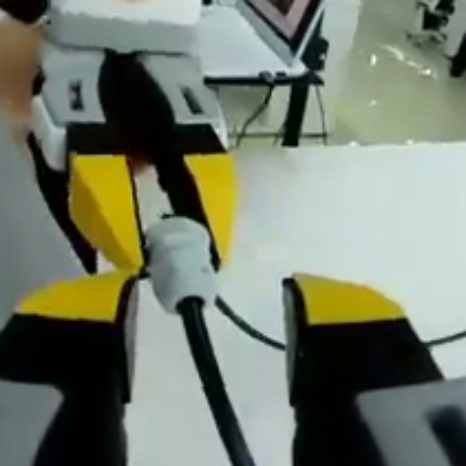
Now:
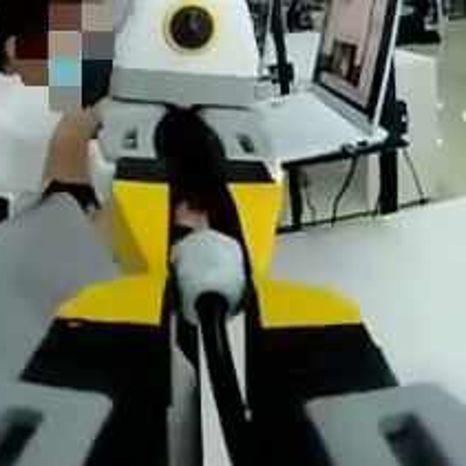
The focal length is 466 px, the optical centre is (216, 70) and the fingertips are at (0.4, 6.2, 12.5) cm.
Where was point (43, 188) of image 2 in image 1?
out of view
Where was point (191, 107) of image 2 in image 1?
[131, 52]
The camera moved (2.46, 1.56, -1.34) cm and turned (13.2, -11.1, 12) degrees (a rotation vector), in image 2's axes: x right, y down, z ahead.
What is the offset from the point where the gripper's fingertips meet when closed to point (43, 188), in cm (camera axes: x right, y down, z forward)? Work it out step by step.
In image 1: out of view, so can't triangulate
Depth by eye ~ 32.5 cm
Right of the camera ~ -13.0 cm
Down from the camera ~ 8.9 cm
From the fingertips = (right, down, depth) - fingertips = (-13.0, 8.9, 32.5) - (0.4, 6.2, 12.5) = (-13.4, 2.7, 20.0) cm
Between the fingers? no
